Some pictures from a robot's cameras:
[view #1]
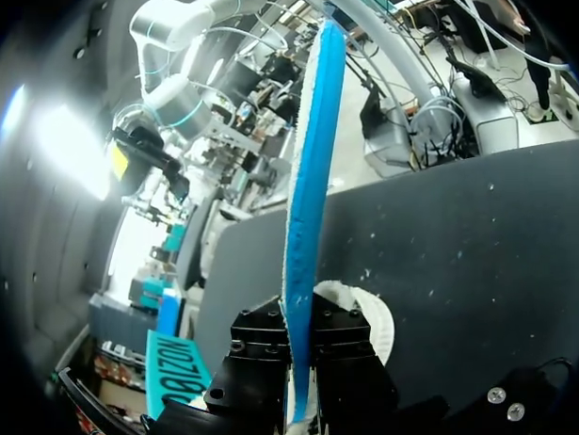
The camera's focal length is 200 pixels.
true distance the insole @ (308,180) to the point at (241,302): 14 inches.
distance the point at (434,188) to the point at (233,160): 157 inches.
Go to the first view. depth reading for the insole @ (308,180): 2 inches.
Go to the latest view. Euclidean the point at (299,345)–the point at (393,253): 5 inches.
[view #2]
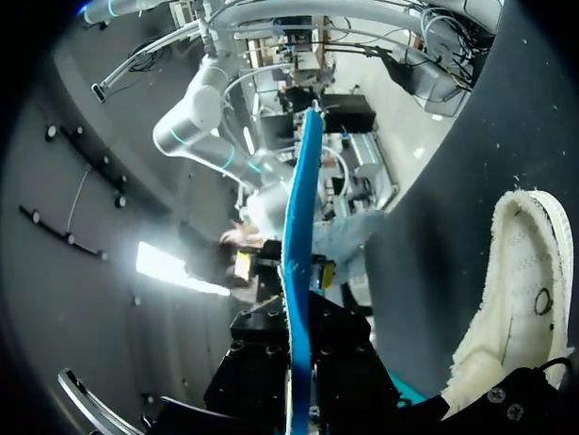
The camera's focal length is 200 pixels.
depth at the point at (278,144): 89 inches.
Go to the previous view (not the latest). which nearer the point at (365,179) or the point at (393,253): The point at (393,253).
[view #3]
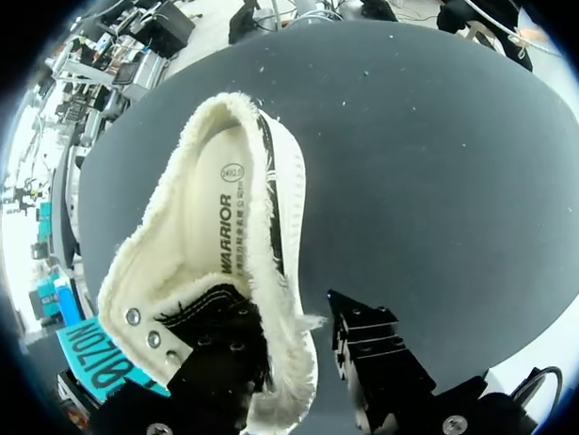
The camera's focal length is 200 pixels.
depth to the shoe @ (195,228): 4 inches.
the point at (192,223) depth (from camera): 4 inches.
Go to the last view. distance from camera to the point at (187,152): 4 inches.
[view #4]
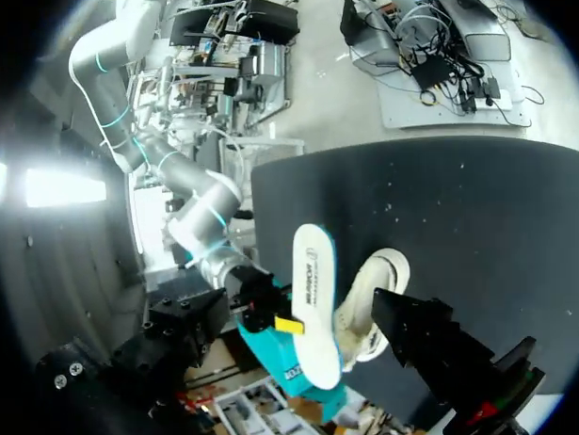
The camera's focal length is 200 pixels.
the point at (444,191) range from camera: 8 inches.
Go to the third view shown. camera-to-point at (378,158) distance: 5 inches.
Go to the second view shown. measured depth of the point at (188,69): 122 inches.
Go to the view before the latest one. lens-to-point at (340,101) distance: 5 inches.
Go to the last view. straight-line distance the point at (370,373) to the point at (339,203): 17 inches.
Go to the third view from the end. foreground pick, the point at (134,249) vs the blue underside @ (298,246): The blue underside @ (298,246).
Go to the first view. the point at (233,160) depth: 148 inches.
